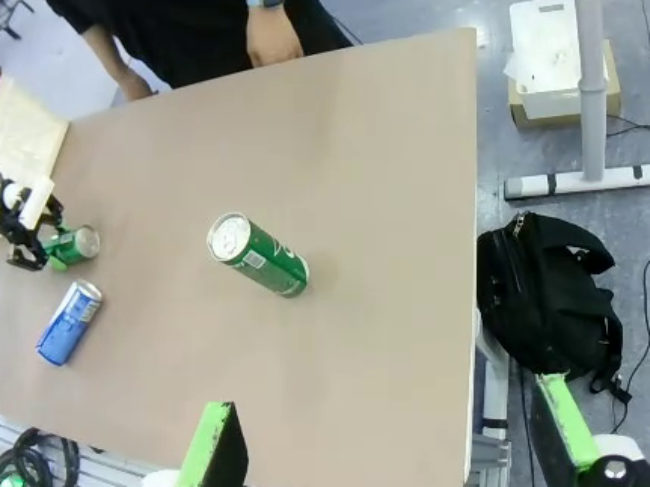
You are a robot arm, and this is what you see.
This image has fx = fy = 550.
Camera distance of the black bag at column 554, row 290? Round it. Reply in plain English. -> 1.03 m or so.
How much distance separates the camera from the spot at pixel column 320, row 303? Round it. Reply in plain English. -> The depth is 0.63 m.
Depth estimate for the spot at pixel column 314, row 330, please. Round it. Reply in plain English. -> Roughly 0.62 m from the viewpoint.
